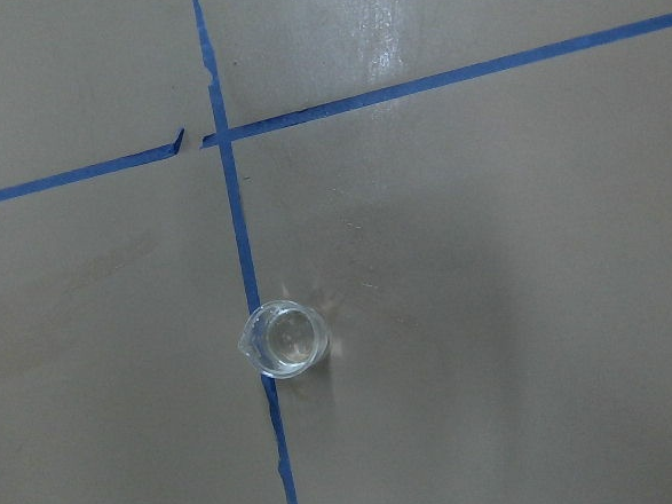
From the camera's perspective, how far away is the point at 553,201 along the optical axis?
383 mm

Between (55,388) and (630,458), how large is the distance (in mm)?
425

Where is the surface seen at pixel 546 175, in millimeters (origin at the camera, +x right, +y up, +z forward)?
(153, 55, 385)

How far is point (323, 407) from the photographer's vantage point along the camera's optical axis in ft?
1.269

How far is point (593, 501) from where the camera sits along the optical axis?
0.355 metres

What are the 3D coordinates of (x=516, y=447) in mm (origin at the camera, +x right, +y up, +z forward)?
(126, -136, 366)

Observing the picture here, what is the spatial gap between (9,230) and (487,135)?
0.390m

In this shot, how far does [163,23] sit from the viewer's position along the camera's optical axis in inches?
17.38

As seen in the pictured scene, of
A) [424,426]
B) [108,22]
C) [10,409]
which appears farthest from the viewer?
[108,22]

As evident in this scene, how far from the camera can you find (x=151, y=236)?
0.420 metres

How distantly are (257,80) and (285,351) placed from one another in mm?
214

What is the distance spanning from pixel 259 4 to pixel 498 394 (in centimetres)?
35.5

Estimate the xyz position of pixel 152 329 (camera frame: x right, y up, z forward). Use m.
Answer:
(-0.142, -0.060, 0.411)

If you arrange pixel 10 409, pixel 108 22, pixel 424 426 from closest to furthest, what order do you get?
pixel 424 426
pixel 10 409
pixel 108 22

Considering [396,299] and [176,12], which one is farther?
[176,12]

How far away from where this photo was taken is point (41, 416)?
415mm

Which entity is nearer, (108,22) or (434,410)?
(434,410)

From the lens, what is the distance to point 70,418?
411 mm

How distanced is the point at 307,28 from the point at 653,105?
265 millimetres

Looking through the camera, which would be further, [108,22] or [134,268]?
[108,22]

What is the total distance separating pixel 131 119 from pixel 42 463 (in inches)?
11.05

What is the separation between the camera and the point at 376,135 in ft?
1.331

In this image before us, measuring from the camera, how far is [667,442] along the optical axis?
35.4 cm
